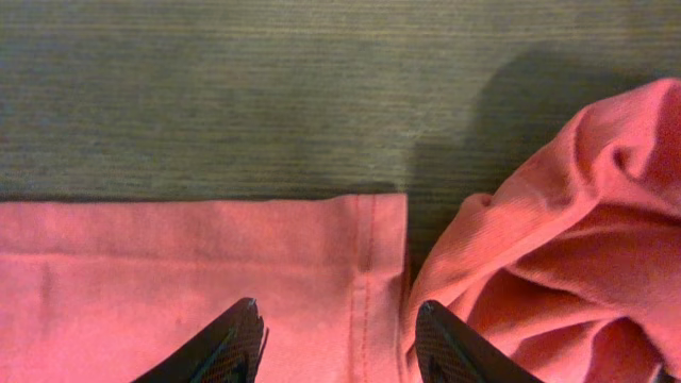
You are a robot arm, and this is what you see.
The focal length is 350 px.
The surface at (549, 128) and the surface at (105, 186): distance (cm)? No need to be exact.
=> ~19 cm.
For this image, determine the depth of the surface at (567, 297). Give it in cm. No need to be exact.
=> ~11 cm.
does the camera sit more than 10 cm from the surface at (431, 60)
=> Yes.
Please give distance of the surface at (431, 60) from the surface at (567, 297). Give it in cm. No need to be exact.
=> ~11 cm.
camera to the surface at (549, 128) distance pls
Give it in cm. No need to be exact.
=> ~14 cm.
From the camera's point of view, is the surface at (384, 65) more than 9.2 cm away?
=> Yes.
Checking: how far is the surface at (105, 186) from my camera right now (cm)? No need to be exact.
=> ~14 cm.
